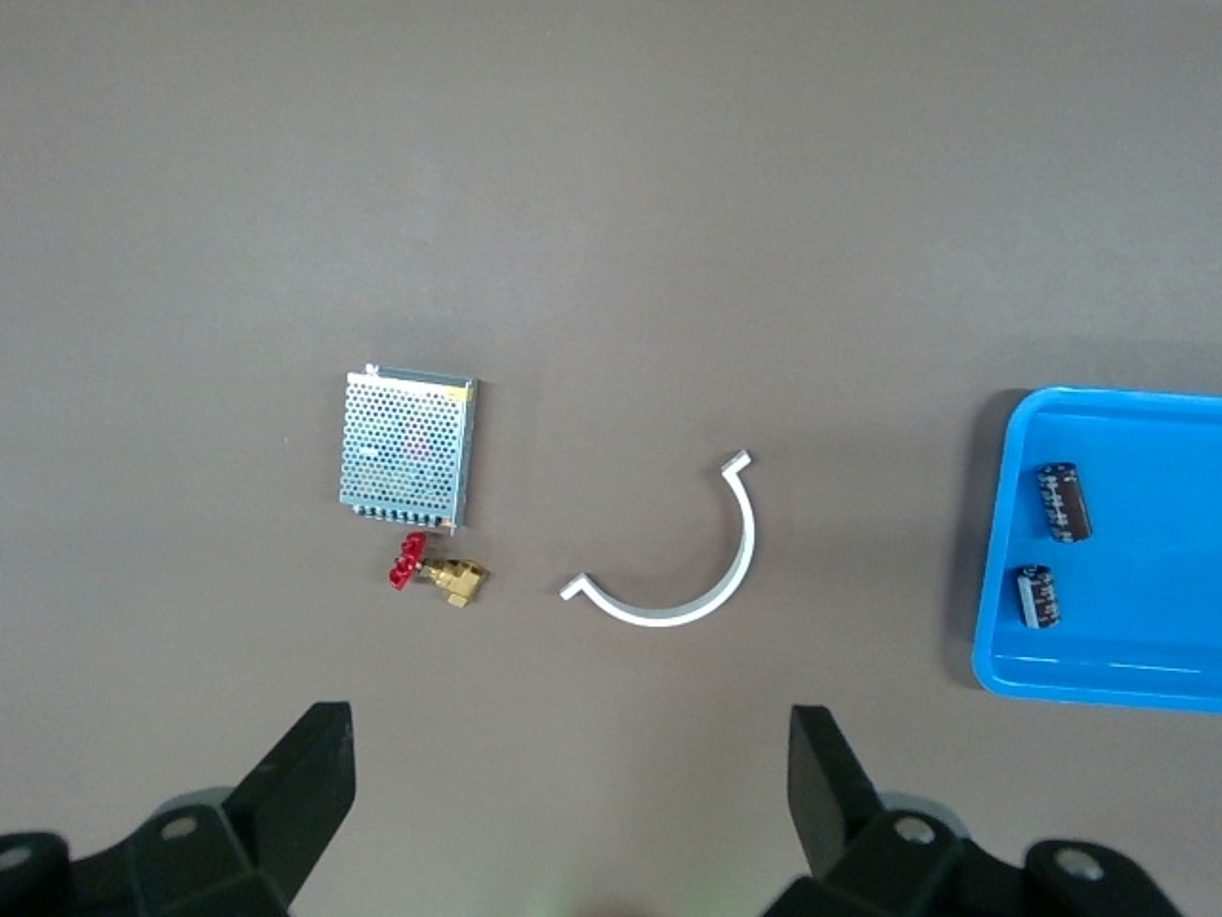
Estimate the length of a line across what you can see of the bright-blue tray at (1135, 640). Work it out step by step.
Actual span ≈ 26.5 cm
Edge pixels: (1096, 702), (1115, 390)
Apparent span = √((1115 - 1096)² + (702 - 390)²) = 313 px
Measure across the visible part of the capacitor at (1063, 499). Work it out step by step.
Actual span ≈ 6.6 cm
Edge pixels: (1054, 463), (1074, 541)
Apparent span = √((1074 - 1054)² + (541 - 463)²) = 81 px
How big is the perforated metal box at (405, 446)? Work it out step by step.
Actual span ≈ 12.4 cm
Edge pixels: (398, 520), (413, 372)
Apparent span = √((413 - 398)² + (520 - 372)²) = 149 px
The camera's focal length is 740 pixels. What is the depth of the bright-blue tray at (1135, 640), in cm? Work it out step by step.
Distance from the camera = focal length · actual span / apparent span = 740 · 26.5 / 313 = 62.7 cm
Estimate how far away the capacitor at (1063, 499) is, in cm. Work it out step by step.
Distance from the camera = focal length · actual span / apparent span = 740 · 6.6 / 81 = 60.3 cm
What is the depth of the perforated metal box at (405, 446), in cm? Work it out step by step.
Distance from the camera = focal length · actual span / apparent span = 740 · 12.4 / 149 = 61.6 cm
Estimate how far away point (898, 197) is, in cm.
59.2
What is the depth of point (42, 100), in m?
0.61
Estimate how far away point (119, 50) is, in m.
0.60
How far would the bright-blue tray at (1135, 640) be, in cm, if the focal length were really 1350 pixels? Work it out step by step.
Distance from the camera = focal length · actual span / apparent span = 1350 · 26.5 / 313 = 114.3 cm
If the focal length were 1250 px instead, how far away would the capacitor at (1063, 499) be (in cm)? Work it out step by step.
Distance from the camera = focal length · actual span / apparent span = 1250 · 6.6 / 81 = 101.9 cm
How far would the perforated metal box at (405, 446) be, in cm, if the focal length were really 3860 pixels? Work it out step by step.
Distance from the camera = focal length · actual span / apparent span = 3860 · 12.4 / 149 = 321.2 cm
